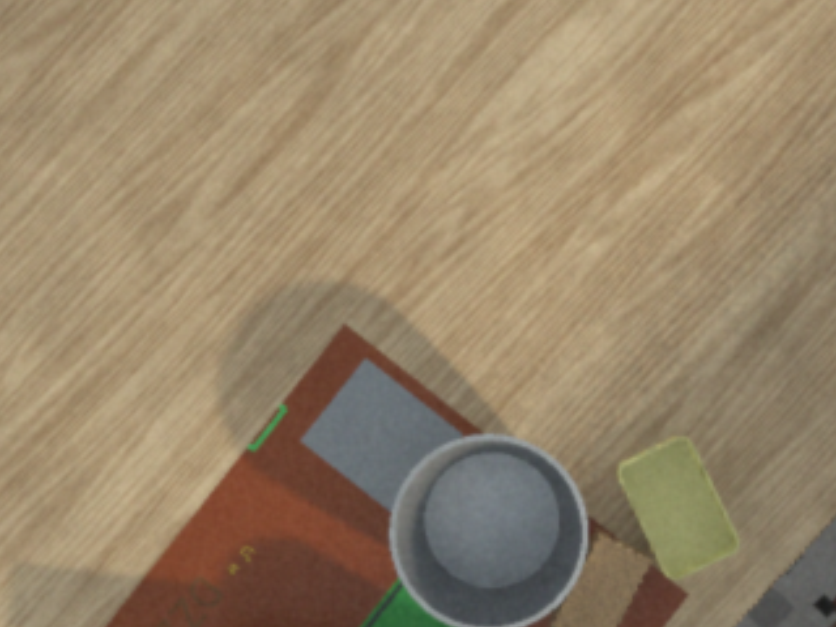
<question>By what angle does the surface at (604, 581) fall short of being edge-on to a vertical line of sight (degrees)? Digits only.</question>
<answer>90</answer>
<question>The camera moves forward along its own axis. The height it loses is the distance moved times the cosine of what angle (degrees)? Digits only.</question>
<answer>6</answer>
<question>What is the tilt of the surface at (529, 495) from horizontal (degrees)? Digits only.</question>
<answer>0</answer>
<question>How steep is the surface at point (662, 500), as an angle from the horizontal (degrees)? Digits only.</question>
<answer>0</answer>
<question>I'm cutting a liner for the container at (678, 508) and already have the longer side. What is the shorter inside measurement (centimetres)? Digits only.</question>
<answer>5.3</answer>
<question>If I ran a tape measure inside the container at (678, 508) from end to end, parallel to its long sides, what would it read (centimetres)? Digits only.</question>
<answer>8.5</answer>
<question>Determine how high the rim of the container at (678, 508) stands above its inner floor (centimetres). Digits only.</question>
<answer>1.9</answer>
